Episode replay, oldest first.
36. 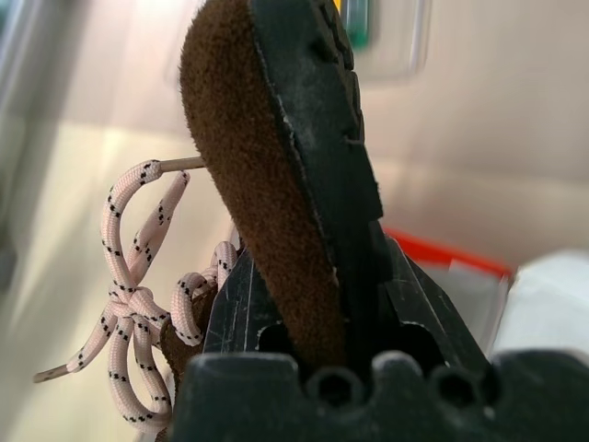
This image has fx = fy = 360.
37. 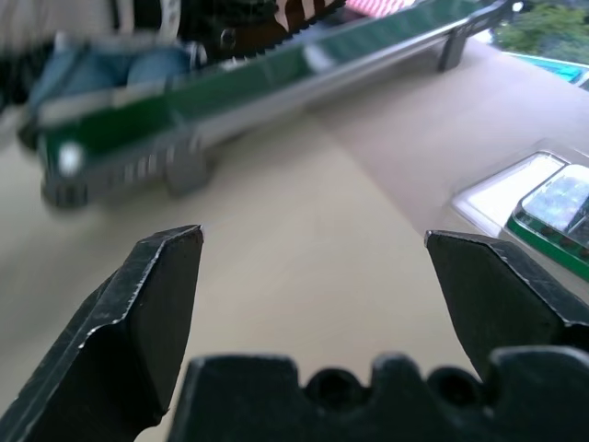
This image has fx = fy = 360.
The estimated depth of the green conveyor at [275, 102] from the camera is 38cm.
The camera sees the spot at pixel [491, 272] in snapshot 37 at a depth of 7cm.
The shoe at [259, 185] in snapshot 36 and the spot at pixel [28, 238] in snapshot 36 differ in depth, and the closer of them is the shoe at [259, 185] in snapshot 36.
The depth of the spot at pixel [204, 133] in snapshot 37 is 34cm.
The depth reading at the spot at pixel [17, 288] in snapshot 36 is 35cm.
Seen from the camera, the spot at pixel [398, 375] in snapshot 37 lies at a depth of 5cm.
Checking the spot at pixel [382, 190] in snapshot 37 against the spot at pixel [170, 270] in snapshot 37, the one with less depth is the spot at pixel [170, 270] in snapshot 37.
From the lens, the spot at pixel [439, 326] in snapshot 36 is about 6cm away.
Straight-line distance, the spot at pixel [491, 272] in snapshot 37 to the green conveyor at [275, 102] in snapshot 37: 33cm.
